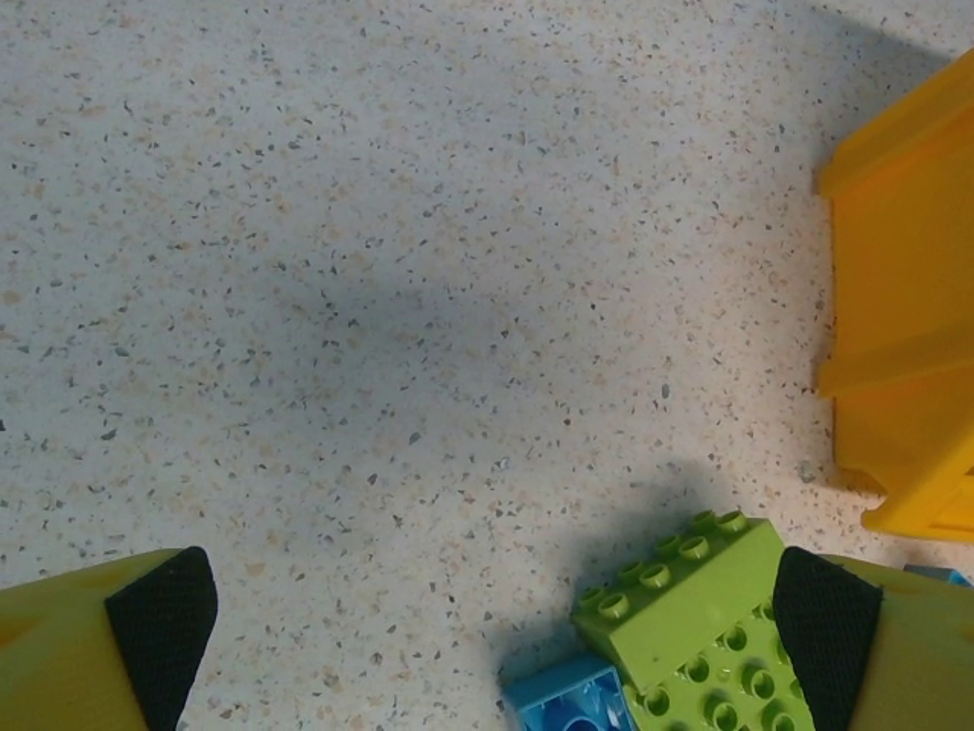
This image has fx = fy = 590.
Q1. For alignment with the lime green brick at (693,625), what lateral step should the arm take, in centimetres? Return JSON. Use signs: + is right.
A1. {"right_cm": 5.7}

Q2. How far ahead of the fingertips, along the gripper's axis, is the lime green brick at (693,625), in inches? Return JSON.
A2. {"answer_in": 2.0}

